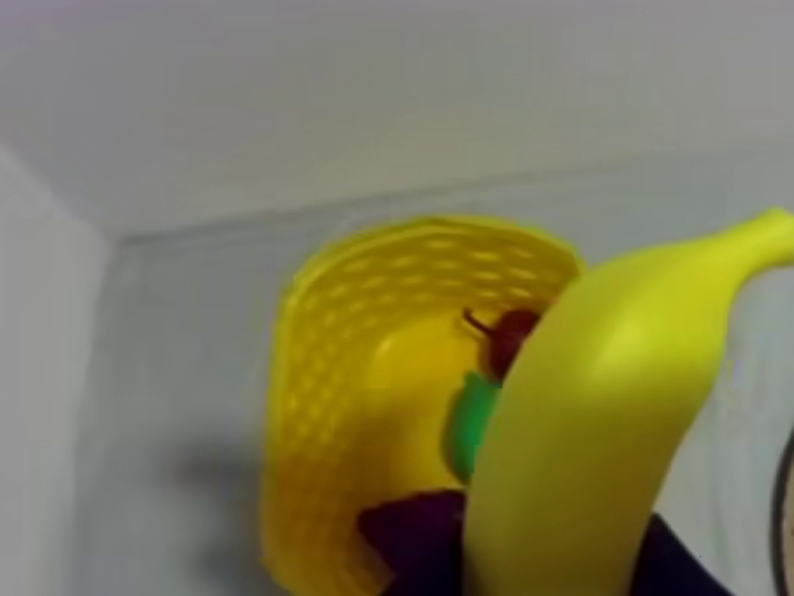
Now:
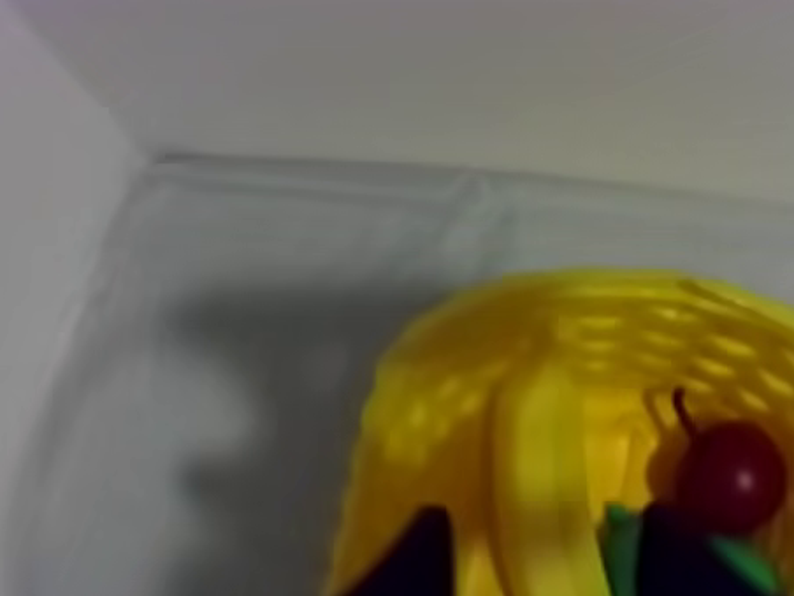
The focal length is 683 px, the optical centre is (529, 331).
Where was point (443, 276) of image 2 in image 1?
hidden
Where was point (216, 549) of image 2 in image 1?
[231, 484]
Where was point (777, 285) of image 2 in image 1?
[578, 221]
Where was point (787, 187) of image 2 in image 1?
[571, 153]
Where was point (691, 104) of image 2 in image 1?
[481, 115]
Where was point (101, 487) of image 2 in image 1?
[142, 467]
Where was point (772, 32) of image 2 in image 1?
[509, 56]
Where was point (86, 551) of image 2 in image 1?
[137, 516]
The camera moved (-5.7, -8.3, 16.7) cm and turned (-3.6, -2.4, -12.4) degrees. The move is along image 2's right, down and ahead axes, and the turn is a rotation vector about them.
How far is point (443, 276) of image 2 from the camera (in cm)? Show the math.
Same point in image 1: hidden, so can't triangulate
Depth ≈ 37.7 cm
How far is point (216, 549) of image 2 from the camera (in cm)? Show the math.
Same point in image 1: (231, 484)
Lens distortion: too large to triangulate
Depth ≈ 33.5 cm
